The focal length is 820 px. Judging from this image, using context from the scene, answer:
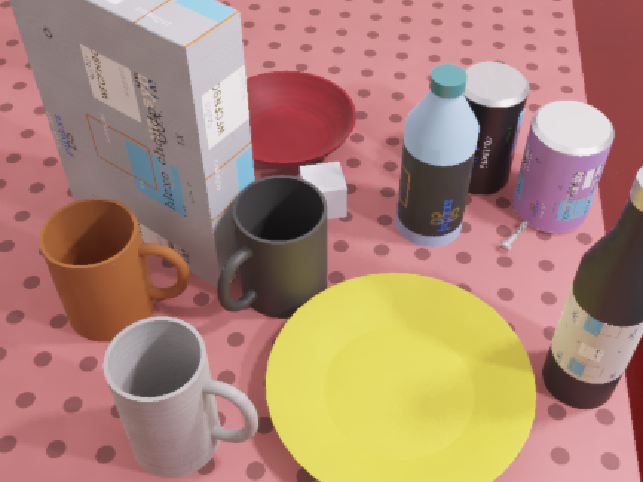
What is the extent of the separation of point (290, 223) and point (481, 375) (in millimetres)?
214

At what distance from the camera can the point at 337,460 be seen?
62.0 centimetres

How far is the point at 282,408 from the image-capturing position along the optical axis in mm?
643

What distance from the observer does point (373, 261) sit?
76.5cm

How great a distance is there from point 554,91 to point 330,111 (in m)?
0.265

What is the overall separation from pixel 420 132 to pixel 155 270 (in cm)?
27.3

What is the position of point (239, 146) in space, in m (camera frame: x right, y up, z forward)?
(-0.065, 0.076, 0.655)

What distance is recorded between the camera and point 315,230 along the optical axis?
65.7 cm

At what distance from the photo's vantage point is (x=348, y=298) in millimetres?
715

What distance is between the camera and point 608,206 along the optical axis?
5.604 ft

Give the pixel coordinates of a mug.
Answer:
(110, 282)

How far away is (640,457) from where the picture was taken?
4.376ft

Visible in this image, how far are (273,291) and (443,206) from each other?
0.171m

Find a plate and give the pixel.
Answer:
(400, 390)

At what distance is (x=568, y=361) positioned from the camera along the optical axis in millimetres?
628

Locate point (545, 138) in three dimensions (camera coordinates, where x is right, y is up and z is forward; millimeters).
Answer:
(198, 90, 715)

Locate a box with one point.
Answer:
(137,91)

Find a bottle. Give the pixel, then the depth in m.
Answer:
(614,295), 0.556 m
